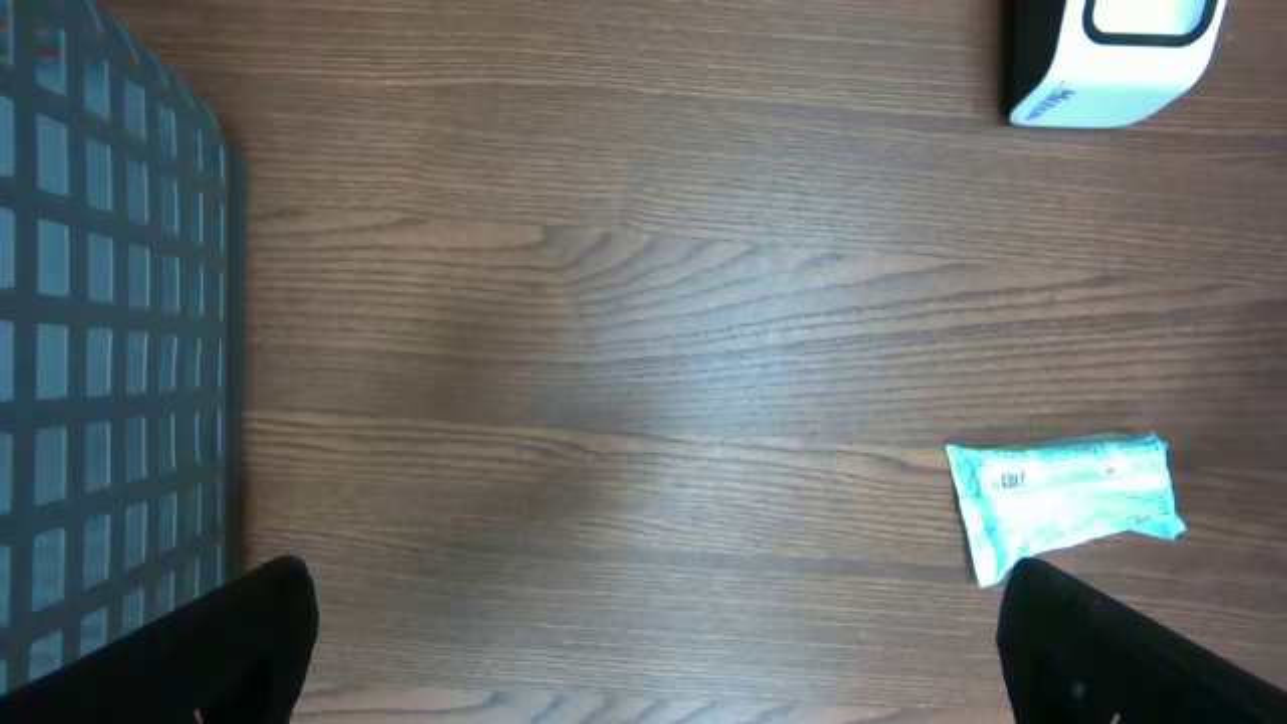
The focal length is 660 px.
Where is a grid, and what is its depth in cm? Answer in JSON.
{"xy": [113, 151], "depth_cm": 26.0}
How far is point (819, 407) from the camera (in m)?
0.407
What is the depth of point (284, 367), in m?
0.393
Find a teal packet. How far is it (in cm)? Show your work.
Pixel: (1056, 493)
Endpoints: (963, 516), (1166, 466)
Apparent size = sqrt((1166 - 963)**2 + (516 - 466)**2) = 209 px
True size ~ 12.9 cm
Distance from the camera = focal length * true size / apparent size = 660 * 12.9 / 209 = 40.7 cm
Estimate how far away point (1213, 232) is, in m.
0.419
